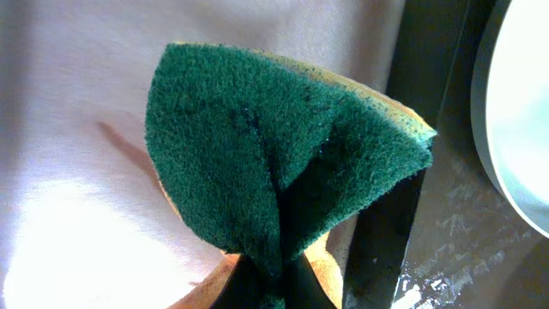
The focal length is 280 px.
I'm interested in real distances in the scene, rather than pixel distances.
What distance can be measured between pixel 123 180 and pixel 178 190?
0.059 metres

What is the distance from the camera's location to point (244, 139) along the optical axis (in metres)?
0.076

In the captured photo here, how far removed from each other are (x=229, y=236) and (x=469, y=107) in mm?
141

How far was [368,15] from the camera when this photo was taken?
0.128 metres

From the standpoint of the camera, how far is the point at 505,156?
147mm

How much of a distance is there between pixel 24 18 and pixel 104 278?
116 mm

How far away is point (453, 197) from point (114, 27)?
0.611 ft

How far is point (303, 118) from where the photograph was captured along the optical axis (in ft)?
0.235

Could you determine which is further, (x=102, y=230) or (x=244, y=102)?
(x=102, y=230)

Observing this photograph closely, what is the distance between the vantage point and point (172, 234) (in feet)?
0.430

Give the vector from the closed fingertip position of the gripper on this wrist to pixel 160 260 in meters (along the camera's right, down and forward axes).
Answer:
(-0.053, 0.016, 0.037)

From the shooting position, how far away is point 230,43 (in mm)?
123

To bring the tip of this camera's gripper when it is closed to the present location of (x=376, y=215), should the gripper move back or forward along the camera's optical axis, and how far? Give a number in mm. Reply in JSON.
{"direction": "forward", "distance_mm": 40}

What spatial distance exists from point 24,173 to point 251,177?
11.0 centimetres

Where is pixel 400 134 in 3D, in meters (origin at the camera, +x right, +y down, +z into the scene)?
(0.030, -0.005, 0.066)

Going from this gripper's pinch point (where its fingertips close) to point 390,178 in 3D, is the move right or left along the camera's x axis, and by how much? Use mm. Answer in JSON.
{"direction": "right", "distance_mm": 29}

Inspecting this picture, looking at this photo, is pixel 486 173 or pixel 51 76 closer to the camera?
pixel 51 76

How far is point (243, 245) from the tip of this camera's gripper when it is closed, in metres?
0.020

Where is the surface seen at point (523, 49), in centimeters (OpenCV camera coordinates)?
(12.2, -5.2, 13.5)

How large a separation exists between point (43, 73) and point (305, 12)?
11.5 cm

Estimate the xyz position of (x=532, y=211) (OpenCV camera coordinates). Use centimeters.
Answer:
(13.6, 3.0, 14.5)

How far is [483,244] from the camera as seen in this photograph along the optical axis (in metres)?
0.158

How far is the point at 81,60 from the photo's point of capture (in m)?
0.116

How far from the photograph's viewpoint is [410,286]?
155 millimetres

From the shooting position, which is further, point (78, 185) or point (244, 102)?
point (78, 185)

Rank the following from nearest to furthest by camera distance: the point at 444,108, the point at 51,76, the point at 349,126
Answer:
the point at 349,126 < the point at 51,76 < the point at 444,108

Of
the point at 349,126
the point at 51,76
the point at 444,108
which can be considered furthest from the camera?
the point at 444,108
